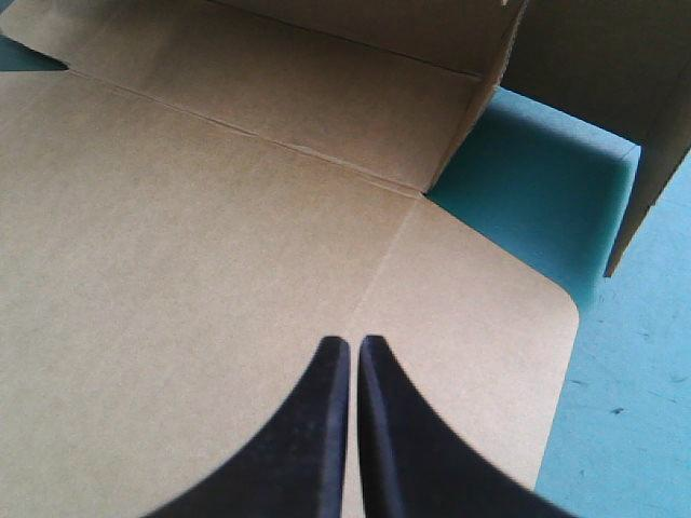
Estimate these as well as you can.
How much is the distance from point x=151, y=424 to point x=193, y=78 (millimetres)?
~240 millimetres
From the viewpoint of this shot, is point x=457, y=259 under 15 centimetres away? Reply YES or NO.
NO
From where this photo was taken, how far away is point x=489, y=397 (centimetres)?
~23.9 centimetres
